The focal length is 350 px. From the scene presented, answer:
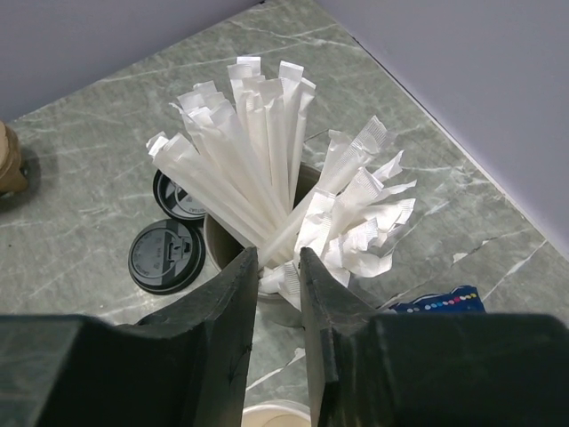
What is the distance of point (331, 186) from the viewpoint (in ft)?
0.61

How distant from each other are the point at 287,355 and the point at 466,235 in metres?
0.23

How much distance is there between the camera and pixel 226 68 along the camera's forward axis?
528 mm

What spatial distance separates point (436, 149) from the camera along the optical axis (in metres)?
0.43

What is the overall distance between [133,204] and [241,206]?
265 mm

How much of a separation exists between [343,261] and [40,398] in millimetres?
140

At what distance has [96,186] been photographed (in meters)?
0.46

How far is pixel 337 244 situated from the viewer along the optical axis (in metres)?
0.16

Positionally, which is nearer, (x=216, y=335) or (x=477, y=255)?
(x=216, y=335)

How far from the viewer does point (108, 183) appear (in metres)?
0.46

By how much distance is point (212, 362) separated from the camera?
7.2cm

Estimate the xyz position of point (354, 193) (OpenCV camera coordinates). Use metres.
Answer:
(0.031, -0.009, 0.170)

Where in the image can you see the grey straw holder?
(234, 245)

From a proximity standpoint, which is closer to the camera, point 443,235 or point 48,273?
point 443,235

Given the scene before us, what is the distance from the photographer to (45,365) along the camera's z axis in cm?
3.1

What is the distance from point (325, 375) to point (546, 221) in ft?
1.38

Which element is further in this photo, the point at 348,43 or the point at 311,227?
the point at 348,43

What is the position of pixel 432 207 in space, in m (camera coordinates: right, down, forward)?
(0.162, -0.005, 0.401)
